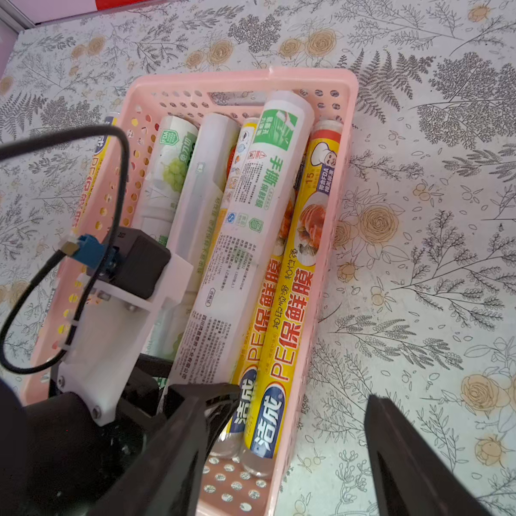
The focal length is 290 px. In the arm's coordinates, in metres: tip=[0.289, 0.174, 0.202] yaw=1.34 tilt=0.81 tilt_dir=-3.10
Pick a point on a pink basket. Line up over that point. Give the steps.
Pink basket: pixel (183, 93)
Spot straight below the gripper: (338, 377)
Gap right in the image ≈ -0.153 m
Gap up in the image ≈ 0.275 m
Image right, in the arm's axes = (cos(yaw), sin(yaw)) = (cos(1.34), sin(1.34)) = (0.229, 0.973)
Image up, in the arm's axes = (-sin(yaw), cos(yaw)) = (-0.973, 0.229)
Move = gap right × image right + gap up × image up = -0.153 × (0.229, 0.973) + 0.275 × (-0.973, 0.229) = (-0.303, -0.086) m
Goal = tip + move = (0.289, 0.174) + (-0.303, -0.086) = (-0.014, 0.088) m
Length of the move = √((-0.303)² + (-0.086)²) = 0.315 m
Lined up before moving (within 0.02 m)? 0.315 ≥ 0.02, so no
